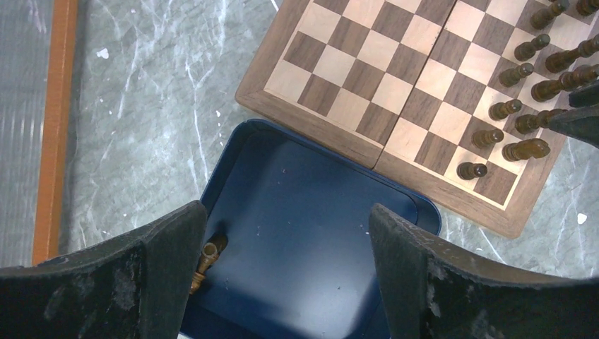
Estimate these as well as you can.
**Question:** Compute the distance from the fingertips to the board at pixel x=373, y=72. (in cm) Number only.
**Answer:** 18.3

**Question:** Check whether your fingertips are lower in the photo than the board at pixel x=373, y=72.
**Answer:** yes

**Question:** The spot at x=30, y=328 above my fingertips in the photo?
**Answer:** no

